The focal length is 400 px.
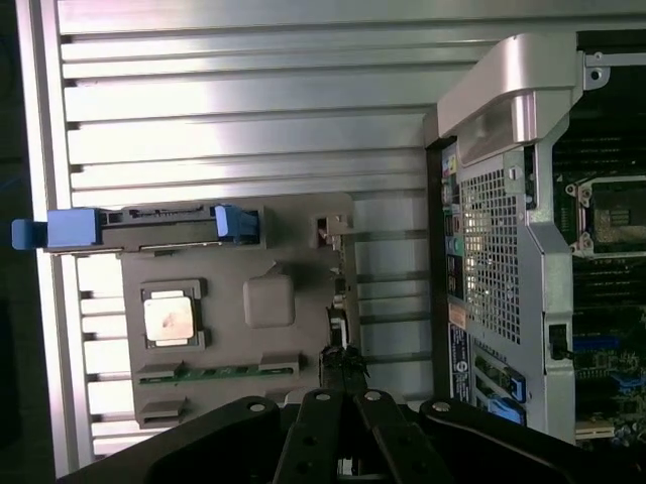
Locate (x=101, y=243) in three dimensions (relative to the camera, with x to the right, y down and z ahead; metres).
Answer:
(-0.122, -0.002, 0.218)

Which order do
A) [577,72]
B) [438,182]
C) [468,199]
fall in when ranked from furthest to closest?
1. [438,182]
2. [468,199]
3. [577,72]

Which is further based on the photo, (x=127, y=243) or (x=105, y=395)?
(x=105, y=395)

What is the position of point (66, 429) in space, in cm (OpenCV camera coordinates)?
(-24.3, 17.4, 37.3)

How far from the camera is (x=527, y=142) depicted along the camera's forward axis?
8.79 inches

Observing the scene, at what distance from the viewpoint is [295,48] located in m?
0.370

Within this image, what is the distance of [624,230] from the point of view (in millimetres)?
364

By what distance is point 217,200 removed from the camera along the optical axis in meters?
0.373

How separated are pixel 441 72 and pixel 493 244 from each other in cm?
19.3

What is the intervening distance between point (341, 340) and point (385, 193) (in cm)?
15.0

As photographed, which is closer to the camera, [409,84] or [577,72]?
[577,72]

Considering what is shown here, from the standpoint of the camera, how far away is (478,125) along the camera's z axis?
27.3cm

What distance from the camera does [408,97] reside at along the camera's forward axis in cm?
37.3

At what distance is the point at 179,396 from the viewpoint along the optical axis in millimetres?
369

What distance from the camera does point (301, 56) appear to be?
1.216 feet

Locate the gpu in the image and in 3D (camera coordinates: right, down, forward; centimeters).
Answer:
(342, 313), at (1.6, 5.1, 30.4)

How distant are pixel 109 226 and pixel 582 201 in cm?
38.6

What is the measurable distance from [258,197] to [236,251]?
0.055m
